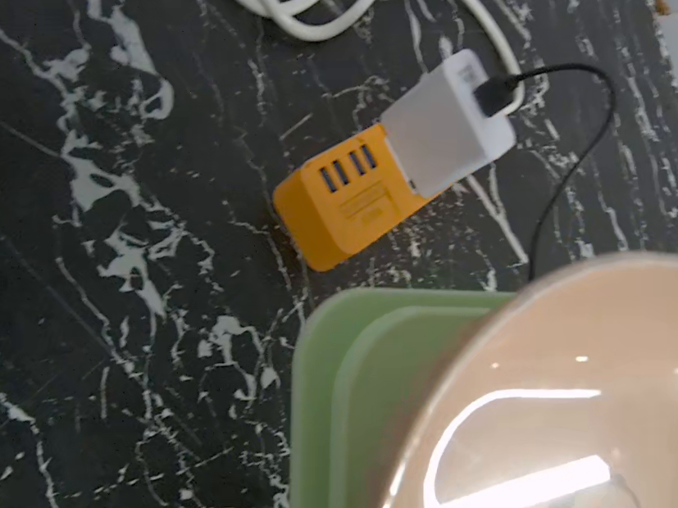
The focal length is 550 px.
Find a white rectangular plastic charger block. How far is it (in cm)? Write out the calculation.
Location: (446, 139)
Opposite edges: (419, 81), (473, 171)
Apparent span = √((473 − 419)² + (171 − 81)²) = 105 px
Actual span ≈ 4.9 cm
Depth = focal length × actual span / apparent span = 550 × 4.9 / 105 = 25.7 cm
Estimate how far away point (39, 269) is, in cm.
22.1
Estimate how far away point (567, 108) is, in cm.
46.1
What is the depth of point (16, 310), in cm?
21.4
